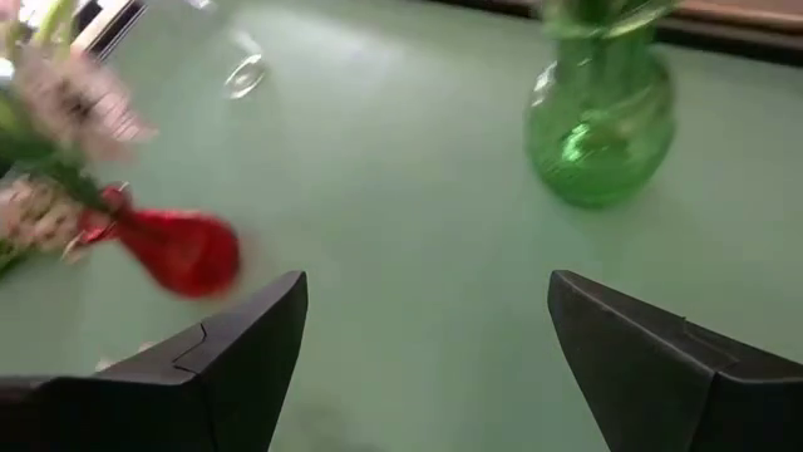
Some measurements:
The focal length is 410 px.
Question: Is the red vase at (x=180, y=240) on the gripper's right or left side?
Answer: left

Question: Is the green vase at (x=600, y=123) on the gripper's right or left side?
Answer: right

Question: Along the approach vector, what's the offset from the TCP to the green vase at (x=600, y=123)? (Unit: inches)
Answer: 4.1

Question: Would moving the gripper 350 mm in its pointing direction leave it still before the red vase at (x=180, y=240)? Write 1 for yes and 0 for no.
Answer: 0

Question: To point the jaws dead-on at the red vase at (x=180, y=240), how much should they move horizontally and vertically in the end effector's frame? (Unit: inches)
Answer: left 6.6, down 2.3

